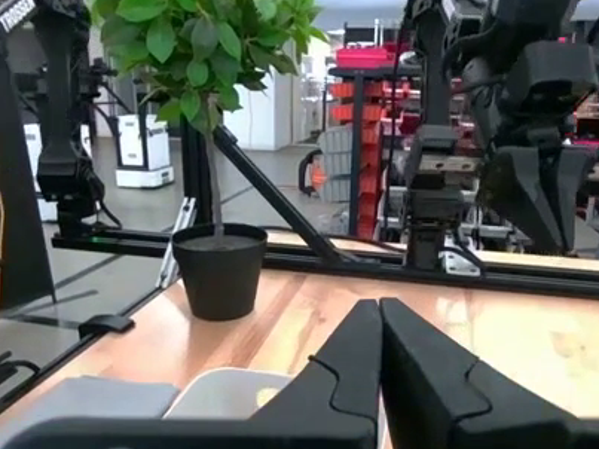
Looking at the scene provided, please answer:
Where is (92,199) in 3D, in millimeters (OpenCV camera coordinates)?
(-363, -43, 875)

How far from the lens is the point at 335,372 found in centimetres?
6.9

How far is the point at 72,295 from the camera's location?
2.804 meters

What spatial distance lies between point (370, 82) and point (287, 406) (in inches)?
112.61

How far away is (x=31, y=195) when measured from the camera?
2.560m

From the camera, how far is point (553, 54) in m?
0.327

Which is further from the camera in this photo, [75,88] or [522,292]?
[75,88]

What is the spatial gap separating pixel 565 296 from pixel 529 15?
48.1 centimetres

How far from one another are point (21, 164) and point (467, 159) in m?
2.619

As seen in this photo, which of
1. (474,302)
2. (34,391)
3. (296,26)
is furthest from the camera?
(474,302)

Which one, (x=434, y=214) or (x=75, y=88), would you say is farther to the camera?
(x=75, y=88)

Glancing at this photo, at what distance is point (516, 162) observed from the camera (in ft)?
1.116

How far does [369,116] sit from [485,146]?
8.373ft

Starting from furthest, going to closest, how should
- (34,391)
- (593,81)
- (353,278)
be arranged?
(353,278) > (34,391) > (593,81)

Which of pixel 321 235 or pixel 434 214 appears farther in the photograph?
pixel 321 235

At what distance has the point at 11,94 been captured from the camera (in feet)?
7.894

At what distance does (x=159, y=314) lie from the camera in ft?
2.101

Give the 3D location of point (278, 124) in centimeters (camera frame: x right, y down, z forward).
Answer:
(-21.9, -110.0, 537.1)

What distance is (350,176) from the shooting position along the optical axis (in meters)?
2.893

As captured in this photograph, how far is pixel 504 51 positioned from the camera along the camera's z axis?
37.2 centimetres

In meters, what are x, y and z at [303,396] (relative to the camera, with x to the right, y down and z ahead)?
(0.001, 0.022, 0.062)

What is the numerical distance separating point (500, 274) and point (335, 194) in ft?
7.793

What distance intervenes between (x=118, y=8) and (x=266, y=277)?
432 millimetres
